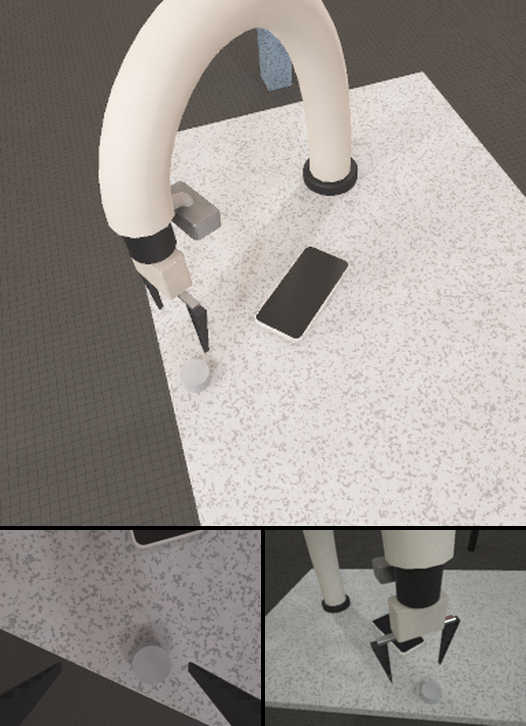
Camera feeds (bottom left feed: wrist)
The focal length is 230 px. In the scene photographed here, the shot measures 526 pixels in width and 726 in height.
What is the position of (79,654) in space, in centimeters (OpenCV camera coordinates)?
(-5.4, 2.8, 23.8)

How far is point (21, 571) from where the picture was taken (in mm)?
223

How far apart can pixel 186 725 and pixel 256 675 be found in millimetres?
889

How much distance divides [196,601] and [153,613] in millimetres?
46

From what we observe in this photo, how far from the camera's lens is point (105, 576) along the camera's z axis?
0.752 feet

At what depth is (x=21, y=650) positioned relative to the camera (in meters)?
0.962

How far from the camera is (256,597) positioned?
242 millimetres

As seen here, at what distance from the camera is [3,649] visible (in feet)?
3.139

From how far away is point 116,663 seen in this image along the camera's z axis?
0.791 ft

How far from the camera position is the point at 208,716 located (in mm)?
255

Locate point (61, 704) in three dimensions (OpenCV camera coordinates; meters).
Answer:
(-0.302, 0.333, 1.002)

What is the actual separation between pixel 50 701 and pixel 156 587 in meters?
0.923

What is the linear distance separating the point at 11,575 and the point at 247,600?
24.4 cm

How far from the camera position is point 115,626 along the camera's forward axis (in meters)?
0.236

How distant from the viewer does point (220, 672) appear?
0.249m

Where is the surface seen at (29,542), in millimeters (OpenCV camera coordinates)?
(-102, -86, 220)
